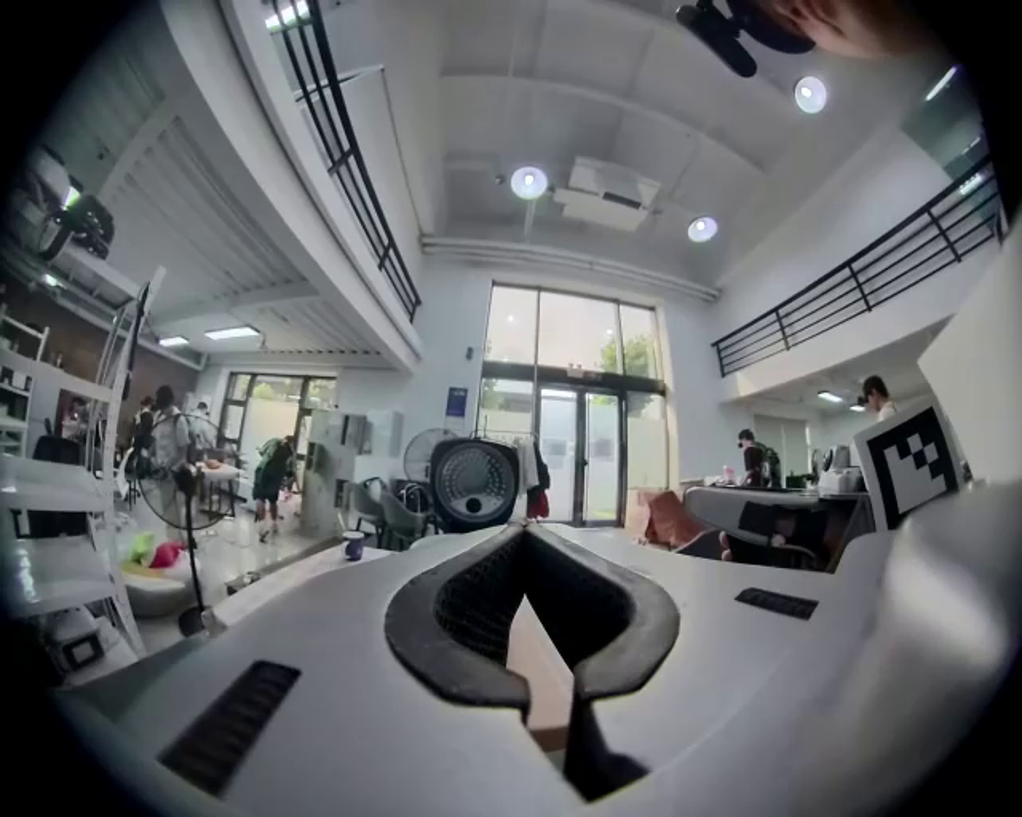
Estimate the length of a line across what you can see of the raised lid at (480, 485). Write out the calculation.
Real size ≈ 25.8 cm
Opposite edges: (430, 485), (519, 485)
Apparent size = 519 - 430 = 89 px
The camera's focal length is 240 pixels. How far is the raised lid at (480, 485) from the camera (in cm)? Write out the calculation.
Distance from the camera = focal length × real size / apparent size = 240 × 25.8 / 89 = 69.6 cm
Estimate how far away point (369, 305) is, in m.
2.079
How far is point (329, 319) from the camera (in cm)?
249.3
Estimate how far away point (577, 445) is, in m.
3.933
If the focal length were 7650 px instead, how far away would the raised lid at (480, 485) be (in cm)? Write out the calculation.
Distance from the camera = focal length × real size / apparent size = 7650 × 25.8 / 89 = 2217.6 cm
